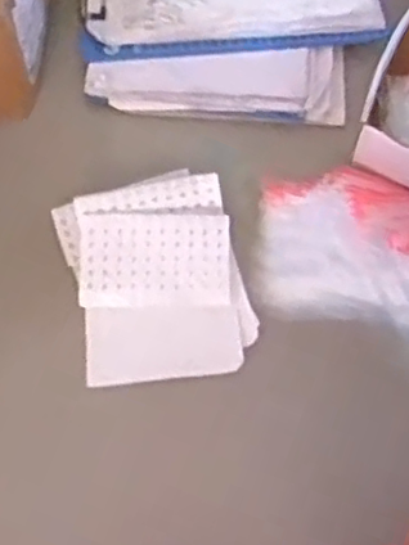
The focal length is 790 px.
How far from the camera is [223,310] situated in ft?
2.15

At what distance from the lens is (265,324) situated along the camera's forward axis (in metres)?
0.66

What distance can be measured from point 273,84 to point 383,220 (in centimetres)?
18.0

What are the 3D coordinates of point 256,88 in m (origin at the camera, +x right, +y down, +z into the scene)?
(0.050, -0.179, 0.751)

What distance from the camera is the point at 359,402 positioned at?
63.2 cm

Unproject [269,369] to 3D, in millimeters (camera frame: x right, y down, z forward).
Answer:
(53, 78, 645)

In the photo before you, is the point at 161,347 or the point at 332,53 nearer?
the point at 161,347

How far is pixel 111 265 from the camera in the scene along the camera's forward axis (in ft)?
2.18

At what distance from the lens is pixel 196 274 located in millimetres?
664

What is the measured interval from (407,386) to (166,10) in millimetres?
437

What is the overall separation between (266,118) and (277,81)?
42 mm

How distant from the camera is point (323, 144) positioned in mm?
765

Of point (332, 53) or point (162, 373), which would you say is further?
point (332, 53)

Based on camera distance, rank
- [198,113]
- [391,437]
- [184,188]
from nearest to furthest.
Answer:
[391,437] → [184,188] → [198,113]

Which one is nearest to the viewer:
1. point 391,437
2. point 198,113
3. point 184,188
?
point 391,437

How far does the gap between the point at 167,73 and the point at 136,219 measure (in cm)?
17.3

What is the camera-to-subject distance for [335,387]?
2.093 feet

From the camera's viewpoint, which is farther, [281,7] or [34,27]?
[281,7]

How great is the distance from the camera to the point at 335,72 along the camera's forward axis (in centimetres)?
76.9

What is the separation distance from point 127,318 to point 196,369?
7.0 centimetres

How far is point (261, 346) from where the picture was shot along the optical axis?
0.65m

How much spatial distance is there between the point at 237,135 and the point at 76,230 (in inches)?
7.59

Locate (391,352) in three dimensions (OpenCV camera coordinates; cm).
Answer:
(15.3, 6.5, 64.6)
